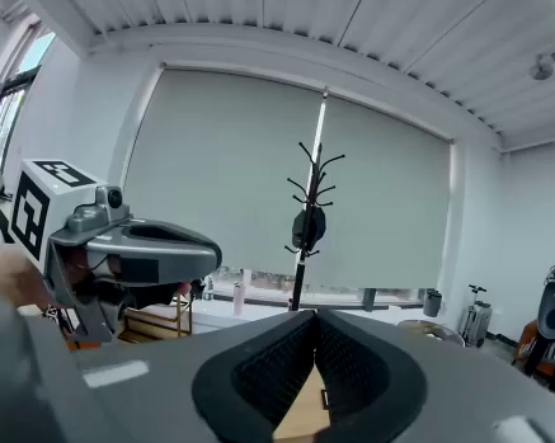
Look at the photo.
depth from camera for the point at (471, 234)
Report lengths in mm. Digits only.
1538

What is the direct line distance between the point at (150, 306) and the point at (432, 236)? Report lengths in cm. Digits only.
277.7

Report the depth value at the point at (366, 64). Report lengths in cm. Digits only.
139.3

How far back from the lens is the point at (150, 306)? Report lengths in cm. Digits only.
129.5

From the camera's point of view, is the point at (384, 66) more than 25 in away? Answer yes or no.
yes

